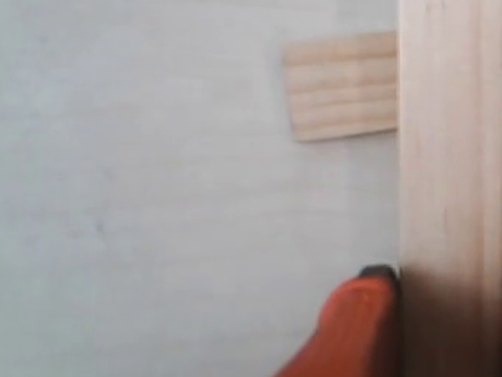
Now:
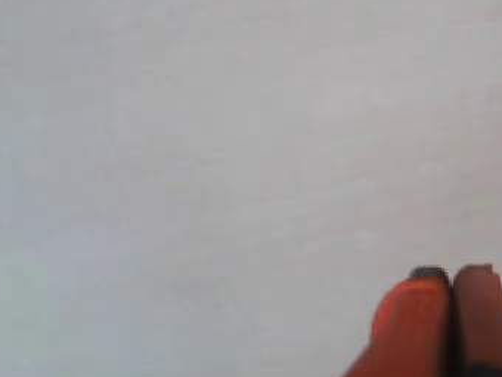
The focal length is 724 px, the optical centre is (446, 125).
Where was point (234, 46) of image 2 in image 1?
out of view
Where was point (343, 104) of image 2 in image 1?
out of view
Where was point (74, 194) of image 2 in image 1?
out of view
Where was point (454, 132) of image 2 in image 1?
out of view
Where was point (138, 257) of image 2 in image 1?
out of view
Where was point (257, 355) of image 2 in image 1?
out of view
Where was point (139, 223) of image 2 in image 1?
out of view
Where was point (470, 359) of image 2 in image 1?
on the gripper
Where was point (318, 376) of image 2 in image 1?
out of view
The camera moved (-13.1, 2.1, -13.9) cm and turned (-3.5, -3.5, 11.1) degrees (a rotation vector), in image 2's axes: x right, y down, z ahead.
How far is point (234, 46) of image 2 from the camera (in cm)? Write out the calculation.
Same point in image 1: out of view, so can't triangulate
Depth by eye ≈ 24.2 cm
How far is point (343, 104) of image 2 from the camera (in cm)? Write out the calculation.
Same point in image 1: out of view, so can't triangulate
Depth by eye ≈ 24.7 cm
